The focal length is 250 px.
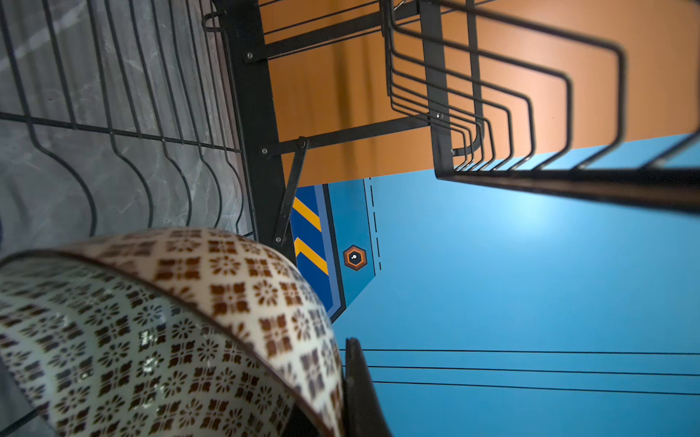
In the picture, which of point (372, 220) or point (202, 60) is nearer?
point (202, 60)

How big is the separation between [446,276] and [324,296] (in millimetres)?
231

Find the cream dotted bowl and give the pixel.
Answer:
[170,332]

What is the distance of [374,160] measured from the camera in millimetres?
412

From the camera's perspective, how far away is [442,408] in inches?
19.30

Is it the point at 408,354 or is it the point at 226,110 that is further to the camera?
the point at 408,354

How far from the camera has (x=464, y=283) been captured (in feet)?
1.404

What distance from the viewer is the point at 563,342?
417 mm

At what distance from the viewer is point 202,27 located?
267 mm

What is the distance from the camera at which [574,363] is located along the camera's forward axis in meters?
0.421

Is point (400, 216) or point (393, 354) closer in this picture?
point (400, 216)

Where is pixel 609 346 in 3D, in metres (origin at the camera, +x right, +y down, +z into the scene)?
(0.442, 0.209, 0.404)

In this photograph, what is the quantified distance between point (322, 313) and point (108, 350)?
0.297ft

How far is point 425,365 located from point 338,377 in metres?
0.499

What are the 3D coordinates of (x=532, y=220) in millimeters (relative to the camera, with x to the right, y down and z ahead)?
(301, 14, 385)

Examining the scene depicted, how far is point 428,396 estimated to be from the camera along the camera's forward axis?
49.0 centimetres

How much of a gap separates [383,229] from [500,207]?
189 mm

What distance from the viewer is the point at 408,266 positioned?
0.441 m
